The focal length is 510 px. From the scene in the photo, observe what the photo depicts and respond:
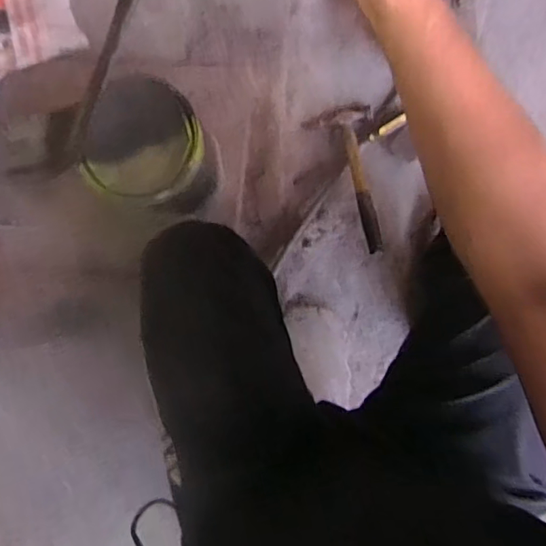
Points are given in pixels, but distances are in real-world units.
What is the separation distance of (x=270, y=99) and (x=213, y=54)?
124 millimetres

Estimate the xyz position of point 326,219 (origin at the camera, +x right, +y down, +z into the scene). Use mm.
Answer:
(89, -89, 855)

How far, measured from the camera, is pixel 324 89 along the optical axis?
2.779 feet

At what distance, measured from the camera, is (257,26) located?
0.870 meters

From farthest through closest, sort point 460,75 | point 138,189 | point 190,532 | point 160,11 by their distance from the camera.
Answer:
point 160,11
point 138,189
point 190,532
point 460,75

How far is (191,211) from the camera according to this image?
78.9cm

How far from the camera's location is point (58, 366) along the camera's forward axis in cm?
88.2

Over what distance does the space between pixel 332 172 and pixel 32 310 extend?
0.559 metres

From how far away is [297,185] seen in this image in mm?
867

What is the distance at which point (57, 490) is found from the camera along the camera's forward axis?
0.864m

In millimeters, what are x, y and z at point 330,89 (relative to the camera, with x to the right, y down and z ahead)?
(94, -300, 844)

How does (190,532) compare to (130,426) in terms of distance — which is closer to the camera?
(190,532)

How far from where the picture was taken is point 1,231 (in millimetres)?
867

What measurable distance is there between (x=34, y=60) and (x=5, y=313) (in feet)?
1.382

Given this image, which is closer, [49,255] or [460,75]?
[460,75]

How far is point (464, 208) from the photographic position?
0.339 m

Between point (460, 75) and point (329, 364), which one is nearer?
point (460, 75)

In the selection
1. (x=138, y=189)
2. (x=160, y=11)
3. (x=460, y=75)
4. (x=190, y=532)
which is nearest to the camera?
(x=460, y=75)

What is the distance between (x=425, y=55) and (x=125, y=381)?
74.2 centimetres

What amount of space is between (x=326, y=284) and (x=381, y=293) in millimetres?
93

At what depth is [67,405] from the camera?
0.879m

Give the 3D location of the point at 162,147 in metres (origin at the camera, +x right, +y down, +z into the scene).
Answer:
(-0.139, -0.159, 0.649)

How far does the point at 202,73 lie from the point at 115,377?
52.8 centimetres
